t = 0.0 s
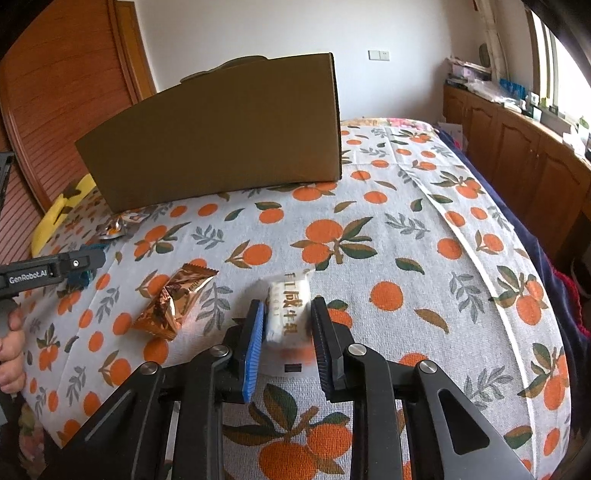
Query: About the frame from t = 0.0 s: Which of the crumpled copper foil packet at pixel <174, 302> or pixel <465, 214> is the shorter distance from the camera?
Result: The crumpled copper foil packet at pixel <174, 302>
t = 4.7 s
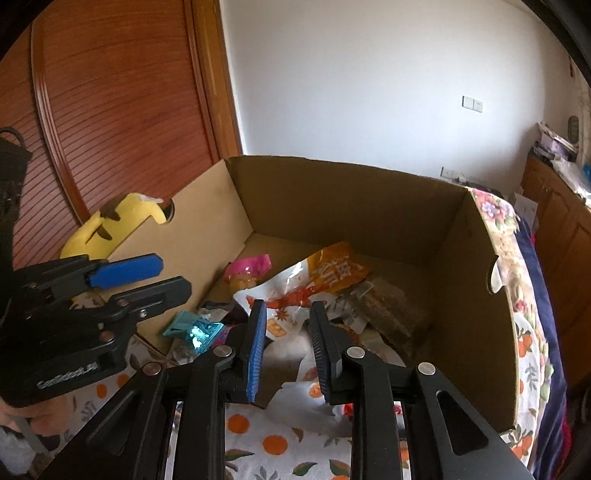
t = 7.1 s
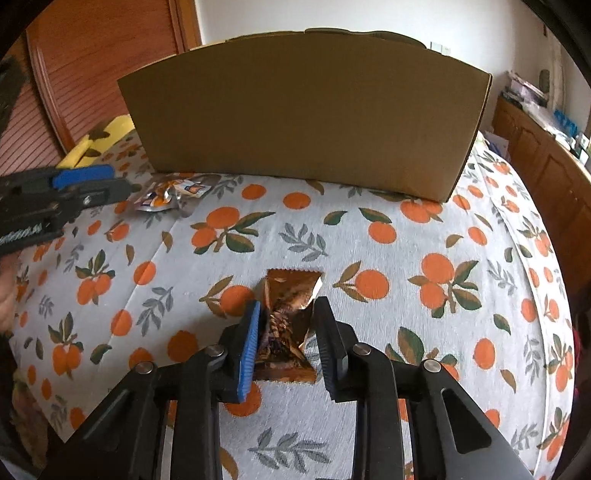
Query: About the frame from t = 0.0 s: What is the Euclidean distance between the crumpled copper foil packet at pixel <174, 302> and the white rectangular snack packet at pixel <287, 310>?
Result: 7.2 cm
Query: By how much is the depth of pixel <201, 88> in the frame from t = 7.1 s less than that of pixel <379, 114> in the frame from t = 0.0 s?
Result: 157.2 cm
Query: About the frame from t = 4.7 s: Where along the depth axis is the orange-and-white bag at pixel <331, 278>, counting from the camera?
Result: 25.3 cm
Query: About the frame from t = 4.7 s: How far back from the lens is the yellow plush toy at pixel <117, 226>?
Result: 47.8 cm
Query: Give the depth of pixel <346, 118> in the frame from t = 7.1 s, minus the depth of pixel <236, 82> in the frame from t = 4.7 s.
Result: -153.9 cm
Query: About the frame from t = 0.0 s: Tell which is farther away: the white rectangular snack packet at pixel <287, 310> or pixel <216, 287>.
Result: Pixel <216, 287>
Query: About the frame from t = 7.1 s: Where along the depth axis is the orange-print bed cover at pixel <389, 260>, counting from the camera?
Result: 14.4 cm
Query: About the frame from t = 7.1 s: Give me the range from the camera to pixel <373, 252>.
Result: 14.9 cm
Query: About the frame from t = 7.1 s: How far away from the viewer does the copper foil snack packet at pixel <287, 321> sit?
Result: 10.7 cm
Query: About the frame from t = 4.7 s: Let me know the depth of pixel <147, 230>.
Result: 19.4 cm
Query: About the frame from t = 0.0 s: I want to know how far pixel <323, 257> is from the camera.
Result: 15.6 cm
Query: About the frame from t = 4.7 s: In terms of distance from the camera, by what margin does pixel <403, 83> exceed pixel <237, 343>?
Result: 117.3 cm
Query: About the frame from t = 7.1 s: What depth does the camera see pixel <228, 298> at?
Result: 13.2 cm
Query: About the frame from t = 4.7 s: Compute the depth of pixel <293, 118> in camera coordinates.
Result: 176.0 cm
